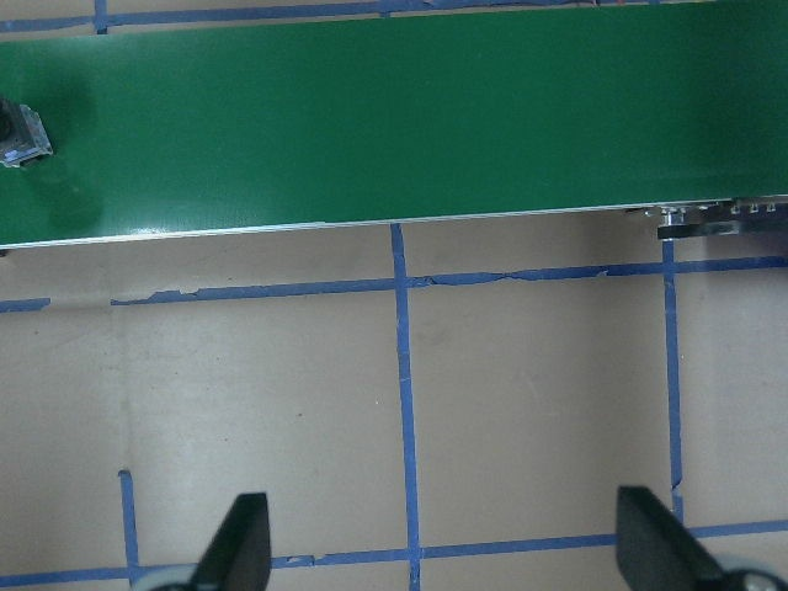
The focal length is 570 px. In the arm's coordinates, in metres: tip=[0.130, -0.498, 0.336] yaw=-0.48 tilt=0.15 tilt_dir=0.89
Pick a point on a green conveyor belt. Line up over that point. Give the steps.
Green conveyor belt: at (209, 129)
Going straight down, the gripper lands at: (400, 376)
Error right in the picture ≈ -0.140 m
Error up in the picture ≈ 0.193 m
Picture right, in the arm's axes = (cos(yaw), sin(yaw)) = (cos(-0.48), sin(-0.48)) = (0.887, -0.462)
Picture up, in the arm's axes = (-sin(yaw), cos(yaw)) = (0.462, 0.887)
Move = error right × picture right + error up × picture up = -0.140 × (0.887, -0.462) + 0.193 × (0.462, 0.887) = (-0.035, 0.236) m
Target = tip + move = (0.130, -0.498) + (-0.035, 0.236) = (0.095, -0.262) m
Distance to move = √((-0.035)² + 0.236²) = 0.239 m
Lined up to begin with (within 0.02 m)? 0.239 ≥ 0.02, so no
